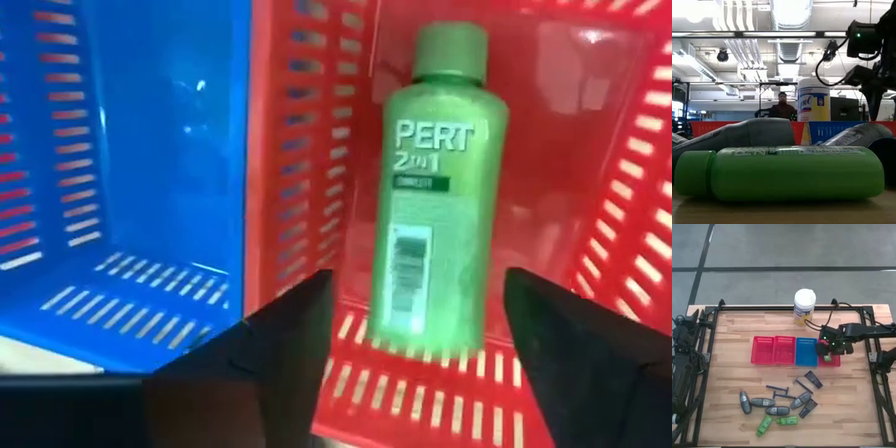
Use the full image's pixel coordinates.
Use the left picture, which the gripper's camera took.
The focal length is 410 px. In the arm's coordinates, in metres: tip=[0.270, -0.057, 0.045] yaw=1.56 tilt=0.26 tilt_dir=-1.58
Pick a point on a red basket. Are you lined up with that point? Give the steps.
Red basket: at (640, 186)
Spot straight below the gripper: (438, 265)
Error right in the picture ≈ 0.057 m
Error up in the picture ≈ 0.024 m
Picture right, in the arm's axes = (cos(yaw), sin(yaw)) = (cos(1.56), sin(1.56)) = (0.011, 1.000)
Picture up, in the arm's axes = (-sin(yaw), cos(yaw)) = (-1.000, 0.011)
Move = error right × picture right + error up × picture up = 0.057 × (0.011, 1.000) + 0.024 × (-1.000, 0.011) = (-0.023, 0.057) m
Target = tip + move = (0.270, -0.057) + (-0.023, 0.057) = (0.247, 0.000) m
Distance to move = √((-0.023)² + 0.057²) = 0.061 m
Lined up (within 0.02 m)? 0.061 ≥ 0.02, so no
